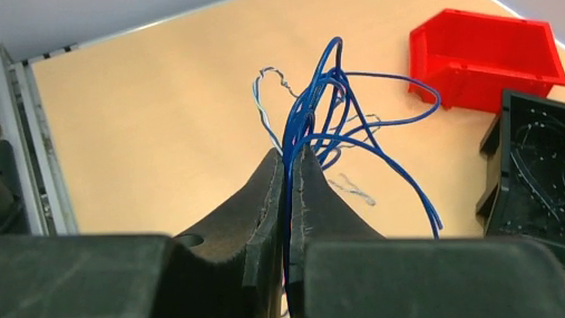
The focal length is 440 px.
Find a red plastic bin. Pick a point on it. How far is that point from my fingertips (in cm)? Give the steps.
Where the fingertips would meet: at (292, 157), depth ≈ 14.9 cm
Red plastic bin: at (524, 58), depth ≈ 58.3 cm
Ahead = object depth - fingertip depth = 58.3 - 14.9 = 43.4 cm
Right of the fingertips ≈ 29.4 cm
Down from the fingertips ≈ -7.5 cm
Straight-line distance = √(ahead² + right² + down²) = √(43.4² + 29.4² + (-7.5)²) = 53.0 cm
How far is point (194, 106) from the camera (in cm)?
56.5
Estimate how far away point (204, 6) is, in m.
0.71
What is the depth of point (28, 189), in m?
0.47
